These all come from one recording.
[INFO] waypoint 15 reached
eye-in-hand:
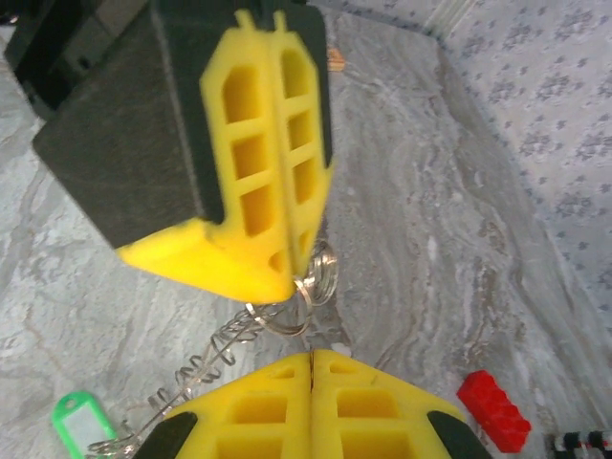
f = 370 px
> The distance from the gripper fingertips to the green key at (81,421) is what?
around 20.5 cm
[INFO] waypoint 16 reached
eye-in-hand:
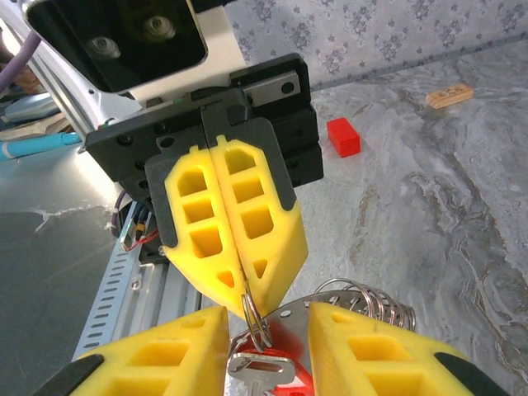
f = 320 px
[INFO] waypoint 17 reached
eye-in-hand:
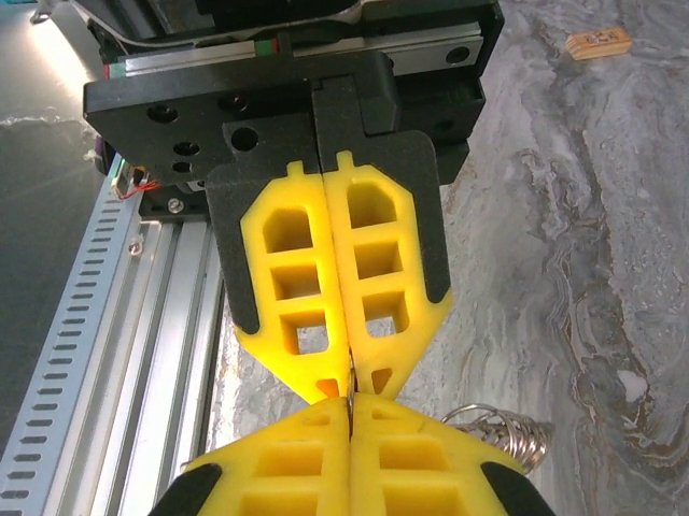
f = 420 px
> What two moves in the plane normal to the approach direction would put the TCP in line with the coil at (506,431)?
right 10.3 cm, then down 14.3 cm
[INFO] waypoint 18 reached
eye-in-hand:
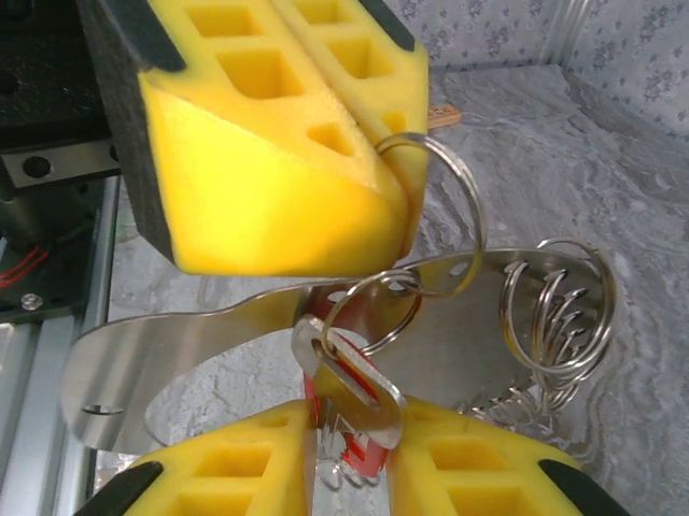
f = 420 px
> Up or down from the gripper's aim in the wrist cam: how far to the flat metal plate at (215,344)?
up 0.6 cm
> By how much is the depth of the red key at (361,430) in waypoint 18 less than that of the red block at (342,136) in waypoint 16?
37.4 cm
